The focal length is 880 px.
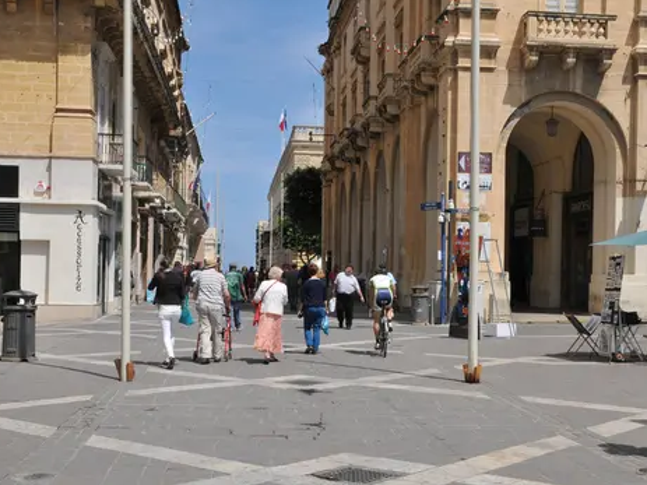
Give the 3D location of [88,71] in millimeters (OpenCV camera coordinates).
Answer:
(-6495, -4719, 24786)

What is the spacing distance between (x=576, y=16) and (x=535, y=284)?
33.4 ft

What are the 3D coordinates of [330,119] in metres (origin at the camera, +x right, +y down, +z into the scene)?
(0.45, -7.85, 56.57)

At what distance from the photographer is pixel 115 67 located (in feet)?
98.3

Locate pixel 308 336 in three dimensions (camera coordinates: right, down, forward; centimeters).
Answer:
(-28, 172, 1623)

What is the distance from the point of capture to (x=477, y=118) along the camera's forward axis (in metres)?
12.9

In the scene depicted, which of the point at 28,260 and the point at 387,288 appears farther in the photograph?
the point at 28,260

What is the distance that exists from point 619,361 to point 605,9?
13.9 m

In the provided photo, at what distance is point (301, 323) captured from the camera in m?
24.9

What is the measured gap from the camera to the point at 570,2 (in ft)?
86.5

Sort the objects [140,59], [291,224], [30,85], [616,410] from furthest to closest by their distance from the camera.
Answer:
[291,224]
[140,59]
[30,85]
[616,410]

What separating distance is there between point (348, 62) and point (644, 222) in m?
25.8

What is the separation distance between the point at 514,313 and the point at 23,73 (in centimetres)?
1633

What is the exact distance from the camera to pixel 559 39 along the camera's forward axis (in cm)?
2532

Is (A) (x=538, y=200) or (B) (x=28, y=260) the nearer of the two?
(B) (x=28, y=260)

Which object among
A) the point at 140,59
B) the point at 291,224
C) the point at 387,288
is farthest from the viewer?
the point at 291,224

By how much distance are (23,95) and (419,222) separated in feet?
43.9

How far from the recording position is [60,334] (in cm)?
2041

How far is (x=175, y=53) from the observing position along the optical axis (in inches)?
2182

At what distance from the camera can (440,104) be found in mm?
26500

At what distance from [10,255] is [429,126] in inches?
537

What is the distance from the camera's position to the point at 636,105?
26.0 m

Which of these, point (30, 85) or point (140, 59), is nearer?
point (30, 85)
